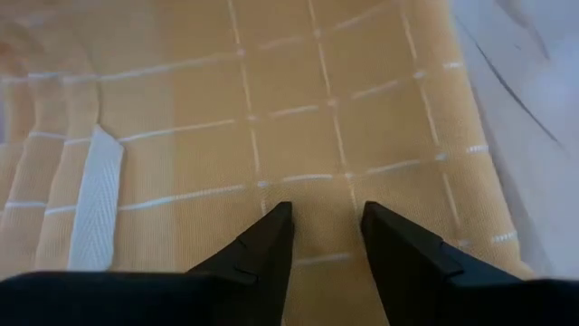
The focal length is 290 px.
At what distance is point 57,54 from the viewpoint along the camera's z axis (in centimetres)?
15.9

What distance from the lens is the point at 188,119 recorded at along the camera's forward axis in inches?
5.57

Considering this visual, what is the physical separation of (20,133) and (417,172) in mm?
189

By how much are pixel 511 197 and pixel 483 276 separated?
0.08 meters

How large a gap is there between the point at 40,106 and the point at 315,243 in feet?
0.51

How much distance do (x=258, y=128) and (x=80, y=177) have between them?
8.6 cm

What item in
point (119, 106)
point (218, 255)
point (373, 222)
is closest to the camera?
point (218, 255)

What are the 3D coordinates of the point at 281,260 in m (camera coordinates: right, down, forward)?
(-0.003, 0.026, 0.082)

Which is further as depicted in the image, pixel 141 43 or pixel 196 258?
pixel 141 43

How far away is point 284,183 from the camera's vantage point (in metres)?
0.12

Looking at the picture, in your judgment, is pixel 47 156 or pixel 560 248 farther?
pixel 47 156

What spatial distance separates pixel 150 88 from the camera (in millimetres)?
149

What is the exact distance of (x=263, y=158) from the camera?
13.0cm

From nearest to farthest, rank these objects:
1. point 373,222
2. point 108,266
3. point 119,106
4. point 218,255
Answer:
1. point 218,255
2. point 373,222
3. point 108,266
4. point 119,106

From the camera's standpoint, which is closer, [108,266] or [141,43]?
[108,266]

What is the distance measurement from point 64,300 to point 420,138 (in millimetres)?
126

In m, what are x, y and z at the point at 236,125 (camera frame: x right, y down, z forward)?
(-0.026, -0.019, 0.138)

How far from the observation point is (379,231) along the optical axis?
0.283ft

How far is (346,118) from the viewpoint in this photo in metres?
0.14

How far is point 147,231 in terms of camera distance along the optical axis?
12.4 centimetres

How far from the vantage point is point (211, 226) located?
122 millimetres

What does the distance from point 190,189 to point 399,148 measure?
0.09 m

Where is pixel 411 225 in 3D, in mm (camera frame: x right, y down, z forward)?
(33, 17, 82)
